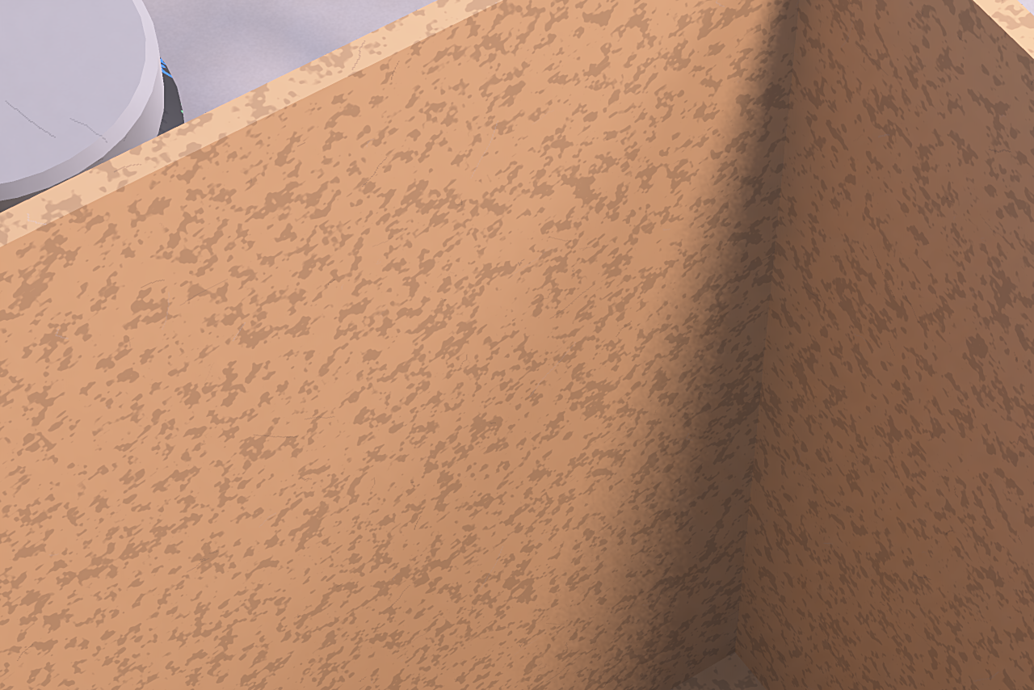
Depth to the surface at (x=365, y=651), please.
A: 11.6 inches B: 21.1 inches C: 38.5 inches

B

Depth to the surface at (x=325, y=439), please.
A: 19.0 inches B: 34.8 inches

A

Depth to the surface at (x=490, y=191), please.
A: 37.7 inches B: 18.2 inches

B

